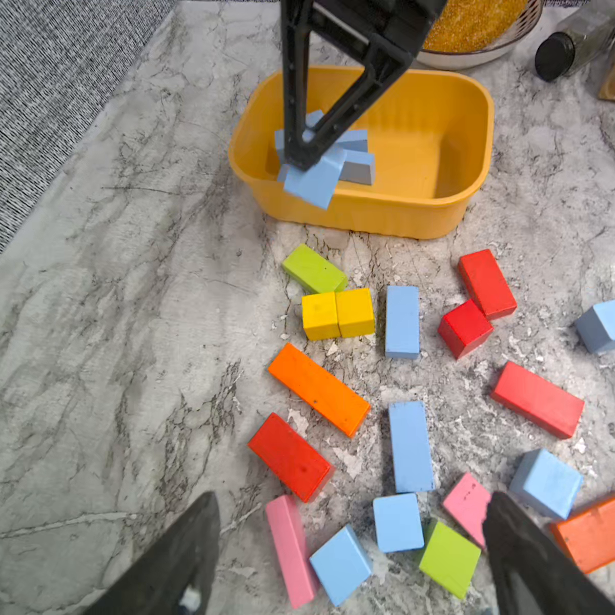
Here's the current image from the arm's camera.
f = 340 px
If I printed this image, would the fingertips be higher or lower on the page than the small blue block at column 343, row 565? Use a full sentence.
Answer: In the image, the fingertips appear higher than the small blue block at column 343, row 565.
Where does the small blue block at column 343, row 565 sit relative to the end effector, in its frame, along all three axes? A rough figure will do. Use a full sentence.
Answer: My fingers reach the small blue block at column 343, row 565 once I move 0 cm left, 14 cm down and 6 cm forward.
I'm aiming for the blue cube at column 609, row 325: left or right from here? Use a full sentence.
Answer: The blue cube at column 609, row 325 is positioned to the gripper's right.
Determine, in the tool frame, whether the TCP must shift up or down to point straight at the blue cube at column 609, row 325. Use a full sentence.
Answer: For pointing at the blue cube at column 609, row 325, the required vertical shift in the gripper's own frame is down.
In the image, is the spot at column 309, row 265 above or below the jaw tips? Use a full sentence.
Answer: In the image, the spot at column 309, row 265 is above the jaw tips.
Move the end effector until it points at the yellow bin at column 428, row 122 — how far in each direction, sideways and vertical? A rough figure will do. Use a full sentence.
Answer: To center the yellow bin at column 428, row 122 on the tool axis, the gripper moves 9 cm right and 9 cm up.
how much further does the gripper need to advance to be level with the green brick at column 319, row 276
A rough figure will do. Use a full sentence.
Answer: The along-axis distance from the fingertips to the green brick at column 319, row 276 works out to 23 cm.
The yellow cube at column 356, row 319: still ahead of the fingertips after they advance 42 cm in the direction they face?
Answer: No.
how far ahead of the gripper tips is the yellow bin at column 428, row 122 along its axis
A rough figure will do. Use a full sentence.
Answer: Depth-wise, along the approach, the yellow bin at column 428, row 122 lies in front of the fingers by 37 cm.
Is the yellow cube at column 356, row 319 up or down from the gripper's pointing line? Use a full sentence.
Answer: To aim directly at the yellow cube at column 356, row 319, the end effector must shift, in its own frame, down.
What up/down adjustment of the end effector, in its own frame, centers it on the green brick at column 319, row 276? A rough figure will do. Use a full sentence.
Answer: The TCP, moving up or down in the gripper frame to center on the green brick at column 319, row 276, needs to go 3 cm down.
